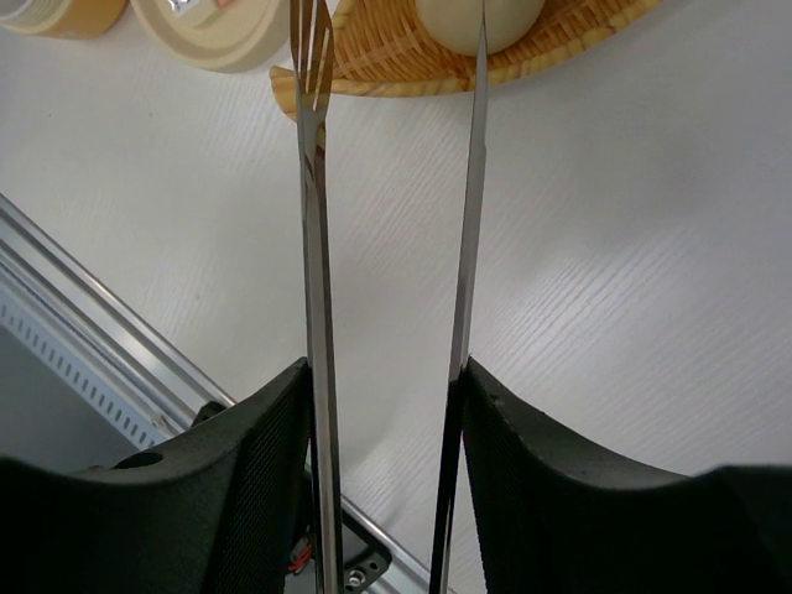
Q1. Which appears later when sweeping across the photo from left to right, the smooth pale beige bun at pixel (452, 21) or the round cream lid at pixel (224, 36)?
A1. the smooth pale beige bun

Q2. Which one, the smooth pale beige bun at pixel (452, 21) or the round cream lid at pixel (224, 36), is not the rightmost of the two?
A2. the round cream lid

